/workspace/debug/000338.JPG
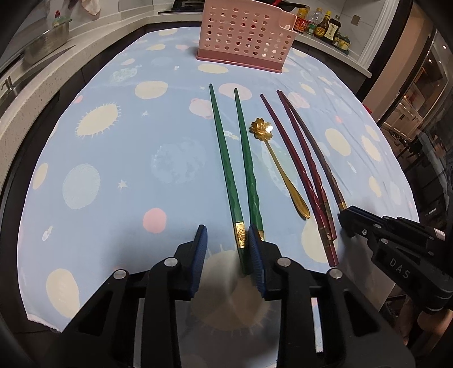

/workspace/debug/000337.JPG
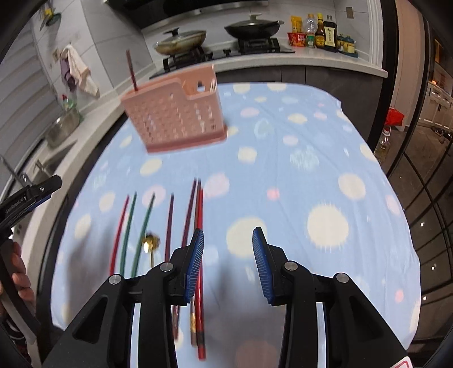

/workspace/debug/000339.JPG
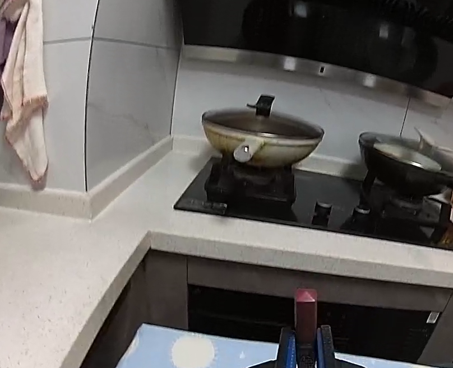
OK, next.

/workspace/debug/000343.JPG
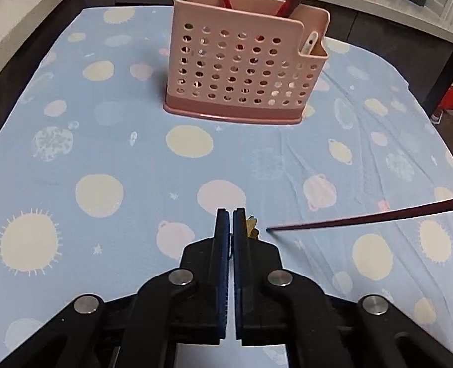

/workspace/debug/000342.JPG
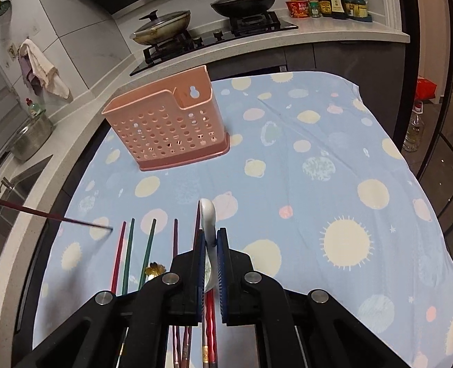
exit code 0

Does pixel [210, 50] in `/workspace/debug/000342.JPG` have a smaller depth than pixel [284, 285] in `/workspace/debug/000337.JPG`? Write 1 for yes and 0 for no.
0
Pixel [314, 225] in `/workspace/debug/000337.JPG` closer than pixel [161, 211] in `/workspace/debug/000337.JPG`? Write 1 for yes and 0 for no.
1
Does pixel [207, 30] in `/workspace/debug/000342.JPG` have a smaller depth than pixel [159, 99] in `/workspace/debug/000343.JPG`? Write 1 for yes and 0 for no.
0
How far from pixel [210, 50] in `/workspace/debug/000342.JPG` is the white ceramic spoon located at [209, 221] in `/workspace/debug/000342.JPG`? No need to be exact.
77 cm
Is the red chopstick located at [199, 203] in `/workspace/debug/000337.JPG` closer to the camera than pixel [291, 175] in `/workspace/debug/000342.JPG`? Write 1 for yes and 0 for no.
1
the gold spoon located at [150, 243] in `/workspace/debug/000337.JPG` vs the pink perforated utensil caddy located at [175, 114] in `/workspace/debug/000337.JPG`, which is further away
the pink perforated utensil caddy
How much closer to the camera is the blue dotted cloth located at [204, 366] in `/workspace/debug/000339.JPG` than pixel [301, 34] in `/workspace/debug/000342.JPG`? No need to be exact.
19 cm
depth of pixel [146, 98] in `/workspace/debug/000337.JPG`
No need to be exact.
25 cm
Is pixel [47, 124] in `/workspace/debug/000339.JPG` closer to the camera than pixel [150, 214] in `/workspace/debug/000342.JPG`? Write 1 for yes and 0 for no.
0
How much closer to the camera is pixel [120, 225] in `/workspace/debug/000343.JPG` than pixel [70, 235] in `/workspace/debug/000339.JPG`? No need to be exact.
34 cm
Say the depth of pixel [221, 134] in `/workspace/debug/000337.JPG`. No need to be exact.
33 cm
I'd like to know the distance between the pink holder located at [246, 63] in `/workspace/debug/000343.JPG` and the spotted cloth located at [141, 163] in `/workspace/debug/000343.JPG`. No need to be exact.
15 cm
